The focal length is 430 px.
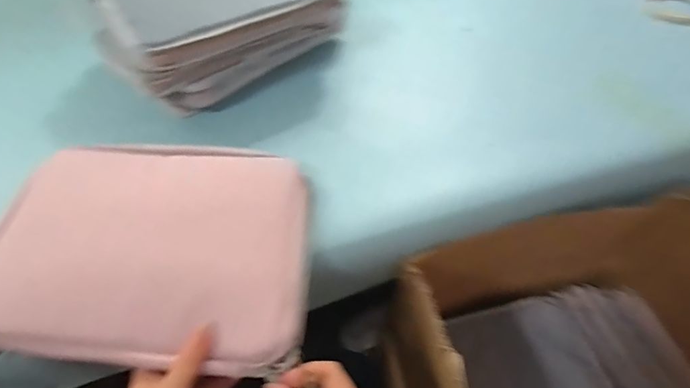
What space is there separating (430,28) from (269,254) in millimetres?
450

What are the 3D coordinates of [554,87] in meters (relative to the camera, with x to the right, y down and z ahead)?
(0.274, -0.141, 0.581)

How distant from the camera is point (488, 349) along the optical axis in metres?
0.668

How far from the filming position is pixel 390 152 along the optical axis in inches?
21.39

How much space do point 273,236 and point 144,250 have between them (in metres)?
0.116

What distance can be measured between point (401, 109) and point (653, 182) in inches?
11.60

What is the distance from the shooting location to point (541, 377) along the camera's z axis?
63.6 cm

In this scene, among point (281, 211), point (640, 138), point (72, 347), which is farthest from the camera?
point (640, 138)

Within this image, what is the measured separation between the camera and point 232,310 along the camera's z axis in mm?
361

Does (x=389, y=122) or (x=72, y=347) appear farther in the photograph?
(x=389, y=122)

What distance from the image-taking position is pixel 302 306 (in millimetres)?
385

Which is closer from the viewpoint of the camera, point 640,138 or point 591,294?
point 640,138

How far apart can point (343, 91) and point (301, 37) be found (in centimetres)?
9.3

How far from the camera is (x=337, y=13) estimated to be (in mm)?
588

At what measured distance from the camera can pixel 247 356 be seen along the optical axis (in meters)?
0.354

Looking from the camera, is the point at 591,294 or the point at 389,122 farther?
the point at 591,294

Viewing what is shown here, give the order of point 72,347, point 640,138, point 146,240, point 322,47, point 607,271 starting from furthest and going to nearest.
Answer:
point 607,271 > point 322,47 > point 640,138 > point 146,240 > point 72,347

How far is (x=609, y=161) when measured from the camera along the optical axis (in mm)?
506

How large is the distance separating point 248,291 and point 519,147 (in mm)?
366

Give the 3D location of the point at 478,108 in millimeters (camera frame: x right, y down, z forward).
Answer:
(174, -113, 575)

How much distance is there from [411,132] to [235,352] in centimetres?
34.5

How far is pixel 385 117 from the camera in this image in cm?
57.0

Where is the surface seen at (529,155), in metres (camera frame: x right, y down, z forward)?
(0.218, -0.046, 0.527)
